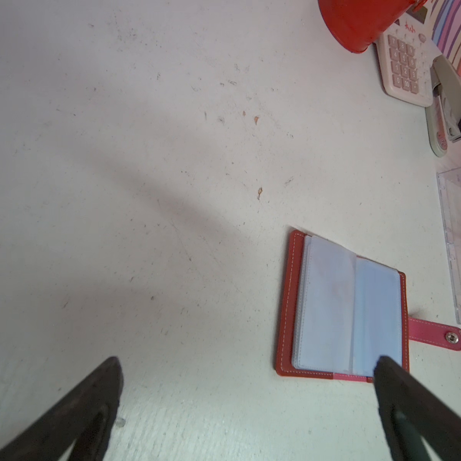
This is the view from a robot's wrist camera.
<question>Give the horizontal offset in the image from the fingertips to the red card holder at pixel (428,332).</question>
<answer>Around 190 mm right.</answer>
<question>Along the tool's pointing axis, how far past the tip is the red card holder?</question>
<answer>Around 128 mm forward.</answer>
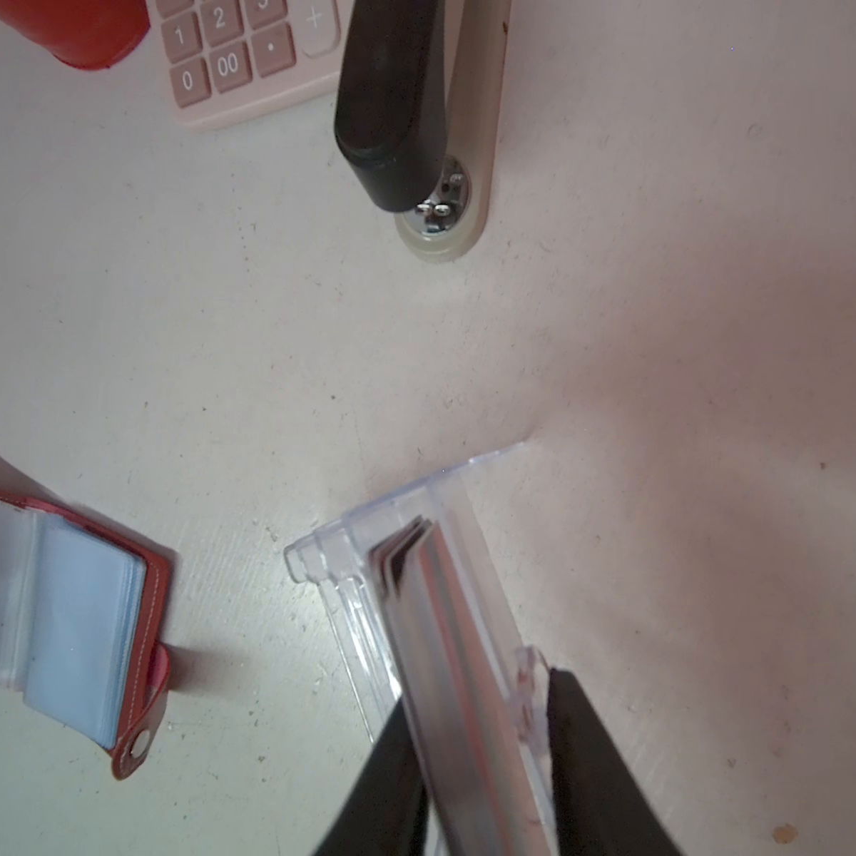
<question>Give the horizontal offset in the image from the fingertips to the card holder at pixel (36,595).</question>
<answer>Around 234 mm left.</answer>
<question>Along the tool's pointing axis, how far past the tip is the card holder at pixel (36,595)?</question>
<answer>Around 130 mm forward.</answer>
